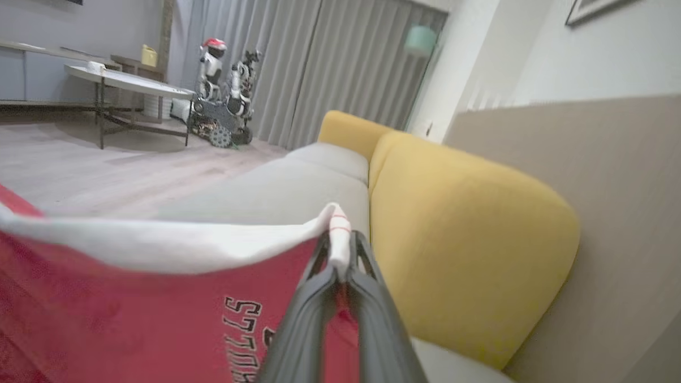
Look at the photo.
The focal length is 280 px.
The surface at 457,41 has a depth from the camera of two hundred thirty centimetres.
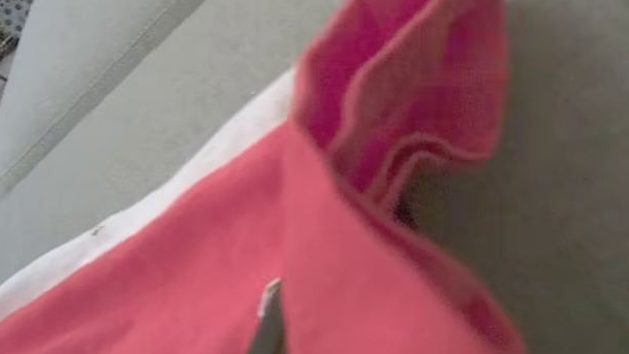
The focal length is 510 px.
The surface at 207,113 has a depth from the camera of twenty-three centimetres.
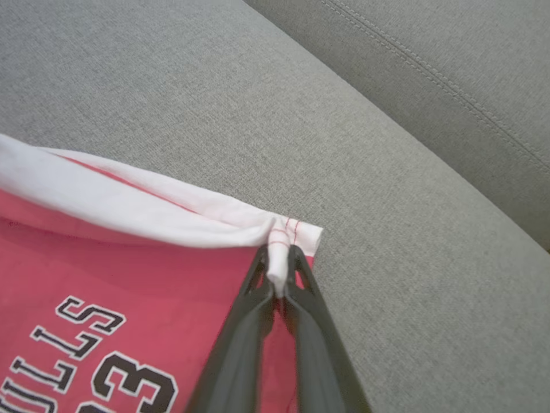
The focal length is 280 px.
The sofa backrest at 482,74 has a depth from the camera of twenty-nine centimetres.
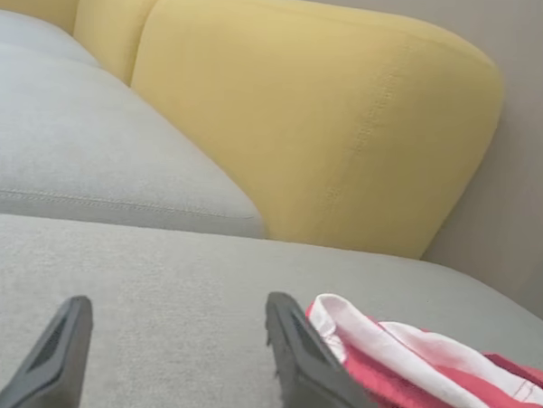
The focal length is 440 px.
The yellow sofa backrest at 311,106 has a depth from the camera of seventy-nine centimetres.
